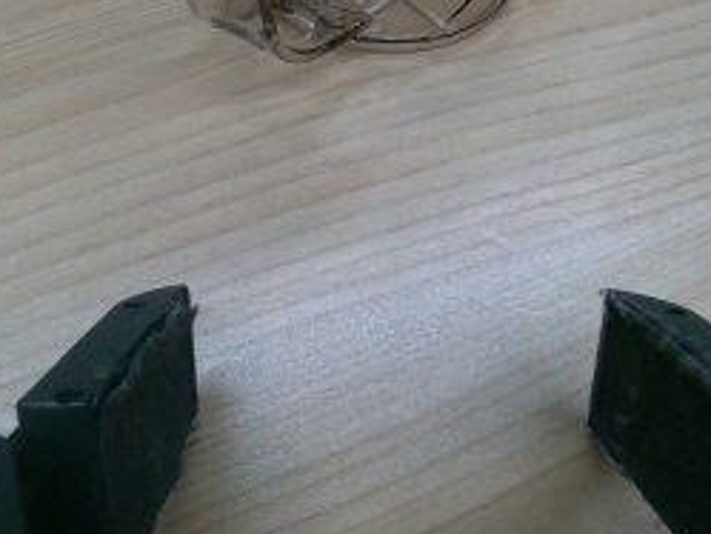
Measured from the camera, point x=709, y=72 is 6.1 inches away.
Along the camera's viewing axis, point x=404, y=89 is 5.7 inches out.
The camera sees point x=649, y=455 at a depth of 3.1 inches.
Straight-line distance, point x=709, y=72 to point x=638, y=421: 4.3 inches.
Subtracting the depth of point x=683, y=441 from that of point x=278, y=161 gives 2.3 inches.
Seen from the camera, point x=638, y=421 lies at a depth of 3.2 inches.
